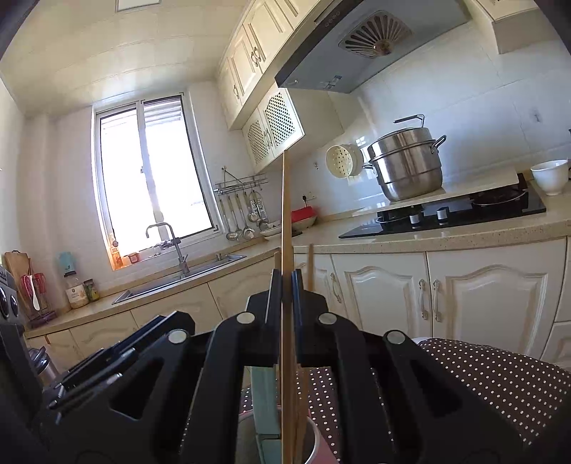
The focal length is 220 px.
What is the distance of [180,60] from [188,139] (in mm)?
711

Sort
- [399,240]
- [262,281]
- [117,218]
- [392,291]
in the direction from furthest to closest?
1. [117,218]
2. [262,281]
3. [392,291]
4. [399,240]

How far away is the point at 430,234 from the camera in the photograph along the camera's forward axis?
49.2 cm

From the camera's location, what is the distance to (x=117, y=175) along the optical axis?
134.7 cm

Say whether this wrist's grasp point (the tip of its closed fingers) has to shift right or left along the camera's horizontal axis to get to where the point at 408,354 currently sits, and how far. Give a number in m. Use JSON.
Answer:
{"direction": "right", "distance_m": 0.038}

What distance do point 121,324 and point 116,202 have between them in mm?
1015

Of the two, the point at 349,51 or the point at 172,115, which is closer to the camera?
the point at 349,51

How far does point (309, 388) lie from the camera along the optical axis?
0.843 feet

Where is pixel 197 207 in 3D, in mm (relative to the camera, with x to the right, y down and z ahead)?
(-697, -111, 1643)

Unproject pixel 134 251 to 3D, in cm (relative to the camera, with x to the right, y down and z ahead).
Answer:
(-112.9, 22.2, 134.4)

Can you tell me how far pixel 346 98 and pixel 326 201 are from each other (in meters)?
0.776

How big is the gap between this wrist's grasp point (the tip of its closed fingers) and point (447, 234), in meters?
0.502

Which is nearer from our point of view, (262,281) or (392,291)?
(392,291)

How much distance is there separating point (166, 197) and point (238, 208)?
587 millimetres

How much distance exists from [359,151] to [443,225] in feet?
2.822

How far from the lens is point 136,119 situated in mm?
1448

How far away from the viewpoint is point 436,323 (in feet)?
1.608

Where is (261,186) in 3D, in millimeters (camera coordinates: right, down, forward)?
(-207, -288, 1793)

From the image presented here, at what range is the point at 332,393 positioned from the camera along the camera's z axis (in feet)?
0.764

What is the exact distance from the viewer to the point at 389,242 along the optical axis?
58.5cm

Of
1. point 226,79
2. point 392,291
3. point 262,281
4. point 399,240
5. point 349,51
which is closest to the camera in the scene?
point 399,240

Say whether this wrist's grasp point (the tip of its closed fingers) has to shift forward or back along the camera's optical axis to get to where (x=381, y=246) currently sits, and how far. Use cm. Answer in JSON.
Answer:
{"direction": "forward", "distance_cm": 48.3}

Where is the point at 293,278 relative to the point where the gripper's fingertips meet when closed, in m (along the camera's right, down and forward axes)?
(0.003, -0.007, -0.018)

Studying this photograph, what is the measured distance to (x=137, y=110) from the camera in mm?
1437

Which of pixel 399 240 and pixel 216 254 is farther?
pixel 216 254

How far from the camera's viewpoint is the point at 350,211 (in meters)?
1.469

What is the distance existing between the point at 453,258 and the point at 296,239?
36.94 inches
